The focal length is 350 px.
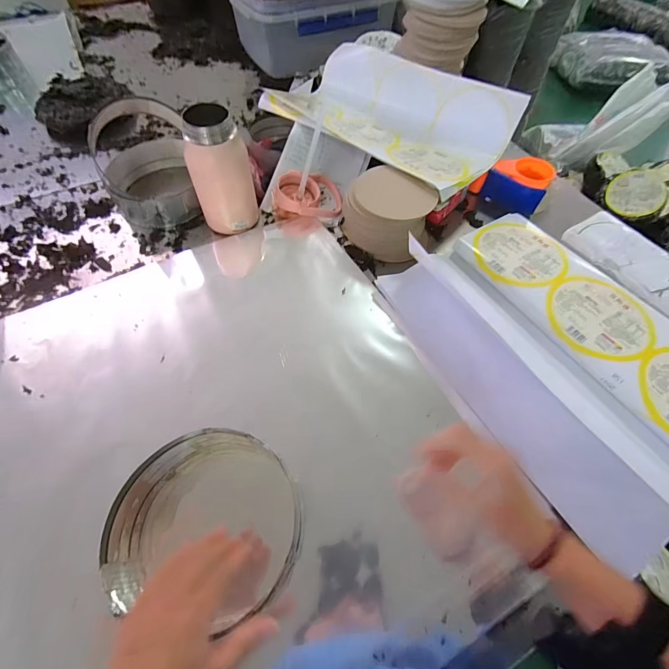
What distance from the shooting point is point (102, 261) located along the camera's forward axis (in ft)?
2.054

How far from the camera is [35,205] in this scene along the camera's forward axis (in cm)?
69.9

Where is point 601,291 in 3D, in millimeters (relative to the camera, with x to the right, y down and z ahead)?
(432, -70, 569)

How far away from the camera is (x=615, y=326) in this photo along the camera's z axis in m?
0.533

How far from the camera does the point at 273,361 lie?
0.518m

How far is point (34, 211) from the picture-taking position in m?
0.690

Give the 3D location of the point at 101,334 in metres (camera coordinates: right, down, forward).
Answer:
(-0.351, 0.000, 0.531)

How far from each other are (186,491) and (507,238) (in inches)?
25.72

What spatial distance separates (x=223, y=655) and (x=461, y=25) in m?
0.995

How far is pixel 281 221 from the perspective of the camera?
693mm

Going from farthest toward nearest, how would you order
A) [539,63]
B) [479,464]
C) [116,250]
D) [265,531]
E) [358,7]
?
[539,63], [358,7], [116,250], [265,531], [479,464]

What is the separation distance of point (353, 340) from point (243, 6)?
938mm

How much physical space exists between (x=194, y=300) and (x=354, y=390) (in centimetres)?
29.3

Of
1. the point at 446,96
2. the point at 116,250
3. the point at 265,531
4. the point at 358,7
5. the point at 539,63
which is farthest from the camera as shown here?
the point at 539,63

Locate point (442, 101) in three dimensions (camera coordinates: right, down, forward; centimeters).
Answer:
(22.4, -48.3, 72.9)

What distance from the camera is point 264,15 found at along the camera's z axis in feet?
2.813

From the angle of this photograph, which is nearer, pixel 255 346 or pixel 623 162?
pixel 255 346

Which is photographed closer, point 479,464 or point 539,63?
point 479,464

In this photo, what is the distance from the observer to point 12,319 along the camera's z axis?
1.812 feet

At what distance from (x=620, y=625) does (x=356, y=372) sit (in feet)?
1.157

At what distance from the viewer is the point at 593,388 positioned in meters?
0.498

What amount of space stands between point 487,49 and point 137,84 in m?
1.035

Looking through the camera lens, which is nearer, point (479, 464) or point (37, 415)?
point (479, 464)
